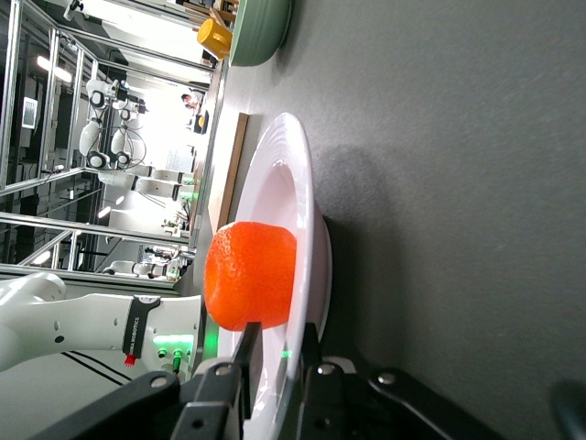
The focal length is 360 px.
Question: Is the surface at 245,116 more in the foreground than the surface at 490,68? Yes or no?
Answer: No

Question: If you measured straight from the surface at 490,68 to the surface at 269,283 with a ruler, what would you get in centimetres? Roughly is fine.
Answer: About 13 centimetres

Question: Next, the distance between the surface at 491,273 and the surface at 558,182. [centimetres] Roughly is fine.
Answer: About 3 centimetres

